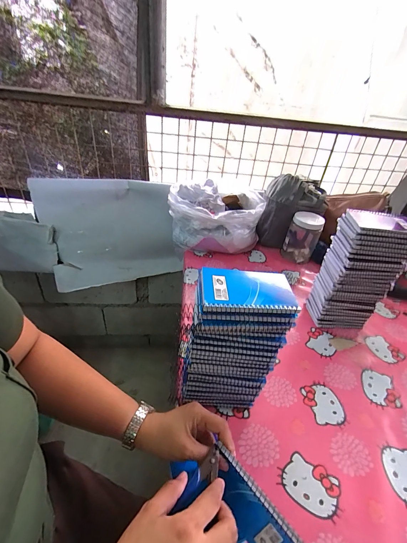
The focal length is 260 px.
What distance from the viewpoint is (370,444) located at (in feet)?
1.506

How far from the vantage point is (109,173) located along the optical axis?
94.3cm

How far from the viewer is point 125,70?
35.30 inches

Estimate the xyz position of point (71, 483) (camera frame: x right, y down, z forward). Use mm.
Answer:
(-188, 302, 370)

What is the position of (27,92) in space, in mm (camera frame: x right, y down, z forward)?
(-511, -521, 756)

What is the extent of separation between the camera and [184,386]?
0.453 metres

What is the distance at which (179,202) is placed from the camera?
0.826 meters

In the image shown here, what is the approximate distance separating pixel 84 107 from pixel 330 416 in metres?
1.024

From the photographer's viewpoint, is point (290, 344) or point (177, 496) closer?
point (177, 496)

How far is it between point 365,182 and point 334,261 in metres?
0.610

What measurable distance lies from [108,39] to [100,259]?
2.419 ft

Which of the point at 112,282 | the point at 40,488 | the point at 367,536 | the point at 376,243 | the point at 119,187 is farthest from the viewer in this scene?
the point at 112,282

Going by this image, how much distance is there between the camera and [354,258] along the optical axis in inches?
21.64

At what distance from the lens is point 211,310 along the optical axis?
0.344 metres

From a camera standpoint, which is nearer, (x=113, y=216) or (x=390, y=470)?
(x=390, y=470)

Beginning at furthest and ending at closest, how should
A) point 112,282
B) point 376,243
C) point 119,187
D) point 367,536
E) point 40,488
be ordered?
point 112,282 → point 119,187 → point 376,243 → point 367,536 → point 40,488

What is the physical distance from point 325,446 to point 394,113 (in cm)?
257.2

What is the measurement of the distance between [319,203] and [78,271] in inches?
36.48

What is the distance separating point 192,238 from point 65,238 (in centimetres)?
49.5

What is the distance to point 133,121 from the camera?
94.8cm

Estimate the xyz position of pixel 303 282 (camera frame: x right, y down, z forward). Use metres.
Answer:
(0.315, 0.035, 0.815)

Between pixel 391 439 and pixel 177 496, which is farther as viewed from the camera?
pixel 391 439

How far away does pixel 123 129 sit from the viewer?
922 millimetres
